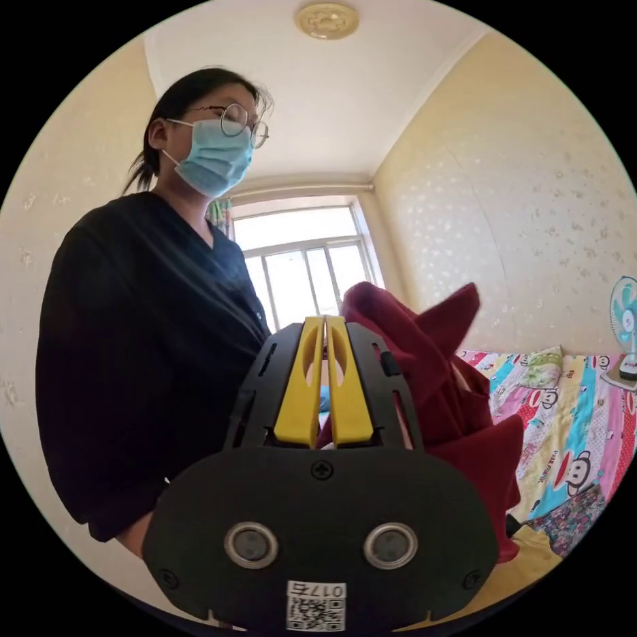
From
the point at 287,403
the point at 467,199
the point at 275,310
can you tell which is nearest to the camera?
the point at 287,403

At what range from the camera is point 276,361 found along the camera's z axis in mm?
84

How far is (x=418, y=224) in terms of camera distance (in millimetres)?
1832

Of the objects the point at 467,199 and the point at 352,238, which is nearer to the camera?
the point at 467,199

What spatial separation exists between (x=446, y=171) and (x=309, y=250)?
6.174 ft

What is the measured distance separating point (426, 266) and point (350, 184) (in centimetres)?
162.2

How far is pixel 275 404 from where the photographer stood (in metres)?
0.07

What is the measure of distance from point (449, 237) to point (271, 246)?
2.06m

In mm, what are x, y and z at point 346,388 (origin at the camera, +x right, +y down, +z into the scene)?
(11, 28, 74)

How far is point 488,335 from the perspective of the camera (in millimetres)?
1227

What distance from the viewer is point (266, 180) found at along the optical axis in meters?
2.09

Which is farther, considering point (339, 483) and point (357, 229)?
point (357, 229)

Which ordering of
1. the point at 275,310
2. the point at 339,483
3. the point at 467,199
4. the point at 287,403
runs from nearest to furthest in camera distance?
the point at 339,483 < the point at 287,403 < the point at 467,199 < the point at 275,310

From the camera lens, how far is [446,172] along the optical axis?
122.3 cm

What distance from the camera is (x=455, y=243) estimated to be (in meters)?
1.42

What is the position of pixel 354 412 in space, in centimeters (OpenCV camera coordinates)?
(1.4, 3.5, 6.5)

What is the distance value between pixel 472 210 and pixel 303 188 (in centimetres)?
202.5

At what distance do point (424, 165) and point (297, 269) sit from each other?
1.97 metres

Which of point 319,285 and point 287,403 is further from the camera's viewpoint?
point 319,285

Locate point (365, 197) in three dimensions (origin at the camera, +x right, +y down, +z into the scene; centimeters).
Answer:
(67.6, -177.3, 241.8)

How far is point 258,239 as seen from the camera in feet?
7.70

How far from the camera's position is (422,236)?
182.4 cm

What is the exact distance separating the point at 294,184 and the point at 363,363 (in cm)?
280.1
